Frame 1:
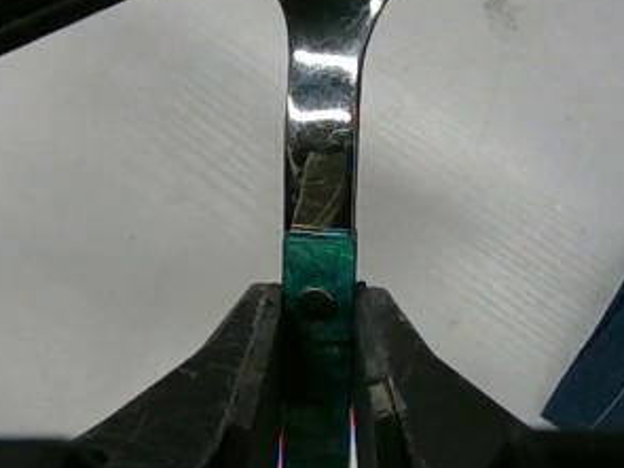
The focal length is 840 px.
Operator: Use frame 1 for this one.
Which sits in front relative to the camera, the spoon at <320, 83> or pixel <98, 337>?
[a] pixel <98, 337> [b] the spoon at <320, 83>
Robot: b
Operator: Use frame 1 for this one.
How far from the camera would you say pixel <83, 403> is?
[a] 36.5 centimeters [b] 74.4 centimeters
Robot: a
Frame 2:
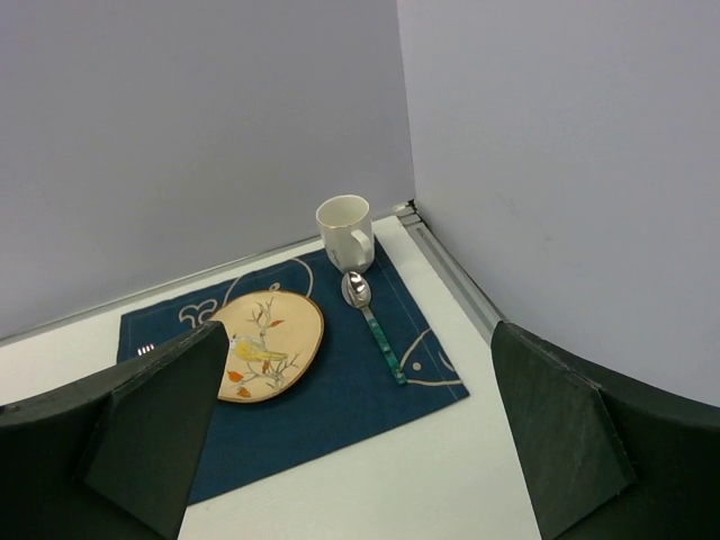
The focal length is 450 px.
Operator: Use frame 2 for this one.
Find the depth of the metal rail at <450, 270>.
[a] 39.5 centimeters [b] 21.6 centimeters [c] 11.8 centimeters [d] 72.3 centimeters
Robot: d
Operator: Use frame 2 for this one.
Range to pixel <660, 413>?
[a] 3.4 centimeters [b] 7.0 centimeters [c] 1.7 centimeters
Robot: b
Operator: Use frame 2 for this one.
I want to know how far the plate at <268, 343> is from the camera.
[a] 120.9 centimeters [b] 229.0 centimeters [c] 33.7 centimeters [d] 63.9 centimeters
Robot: d
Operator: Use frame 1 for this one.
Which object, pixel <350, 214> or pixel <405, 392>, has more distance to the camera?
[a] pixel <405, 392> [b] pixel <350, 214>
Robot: b
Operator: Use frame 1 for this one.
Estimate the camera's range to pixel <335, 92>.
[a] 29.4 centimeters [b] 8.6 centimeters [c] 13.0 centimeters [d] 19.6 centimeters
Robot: c
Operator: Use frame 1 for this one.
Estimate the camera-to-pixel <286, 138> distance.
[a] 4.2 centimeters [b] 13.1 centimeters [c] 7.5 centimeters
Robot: b
